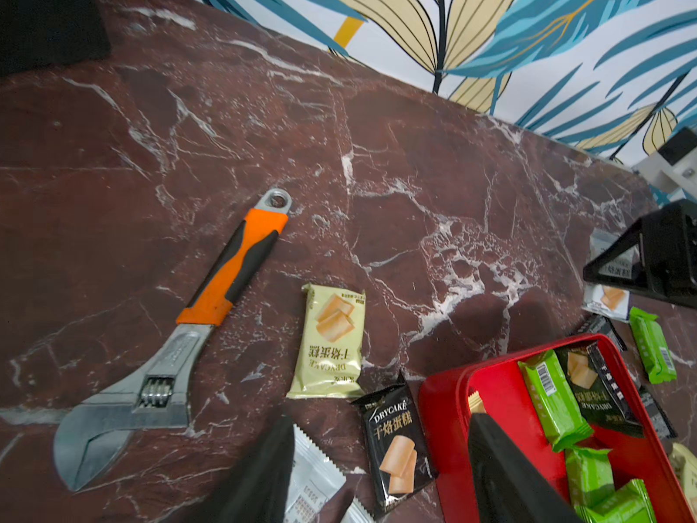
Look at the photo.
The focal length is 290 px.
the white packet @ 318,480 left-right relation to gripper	left
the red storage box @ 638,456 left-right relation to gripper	right
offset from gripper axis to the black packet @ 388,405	right by 6 millimeters / down by 91 millimeters
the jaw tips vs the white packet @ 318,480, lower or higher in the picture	higher
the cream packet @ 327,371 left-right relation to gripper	left
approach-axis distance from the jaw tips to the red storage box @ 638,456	96 millimeters
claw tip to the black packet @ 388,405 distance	120 millimeters
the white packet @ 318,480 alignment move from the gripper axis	left by 38 millimeters / down by 107 millimeters
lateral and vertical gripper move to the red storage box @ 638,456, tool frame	right by 230 millimeters / down by 175 millimeters
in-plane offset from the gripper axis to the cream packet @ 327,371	left by 37 millimeters / down by 69 millimeters
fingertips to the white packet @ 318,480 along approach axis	42 millimeters
